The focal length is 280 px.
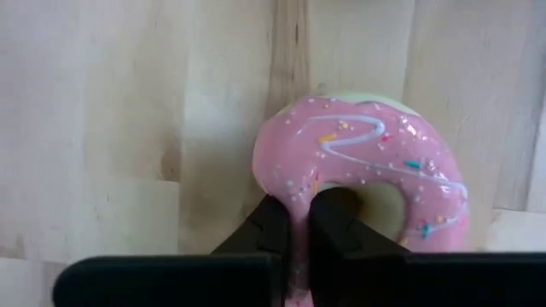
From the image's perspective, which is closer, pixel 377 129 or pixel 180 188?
pixel 377 129

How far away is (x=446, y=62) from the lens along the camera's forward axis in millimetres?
109

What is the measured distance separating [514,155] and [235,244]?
0.12 meters

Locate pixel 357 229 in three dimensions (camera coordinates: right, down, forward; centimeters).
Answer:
(2.1, 1.9, 6.8)

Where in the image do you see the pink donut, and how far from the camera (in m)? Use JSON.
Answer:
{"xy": [361, 181], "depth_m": 0.089}

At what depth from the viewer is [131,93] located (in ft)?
0.38

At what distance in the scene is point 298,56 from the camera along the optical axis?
0.365 feet

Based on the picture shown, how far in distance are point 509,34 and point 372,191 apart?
0.275ft

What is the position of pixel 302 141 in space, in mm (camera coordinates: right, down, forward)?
(10, -3, 87)

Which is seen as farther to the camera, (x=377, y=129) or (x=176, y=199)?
(x=176, y=199)

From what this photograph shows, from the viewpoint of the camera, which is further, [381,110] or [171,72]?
[171,72]

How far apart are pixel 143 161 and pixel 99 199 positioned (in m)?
0.03

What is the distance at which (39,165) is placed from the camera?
0.12m

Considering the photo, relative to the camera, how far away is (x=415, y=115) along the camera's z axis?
0.09 m

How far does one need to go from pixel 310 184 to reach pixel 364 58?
0.06m

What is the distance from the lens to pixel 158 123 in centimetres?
11.7

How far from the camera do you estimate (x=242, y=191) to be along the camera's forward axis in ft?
0.39

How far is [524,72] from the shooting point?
0.353ft
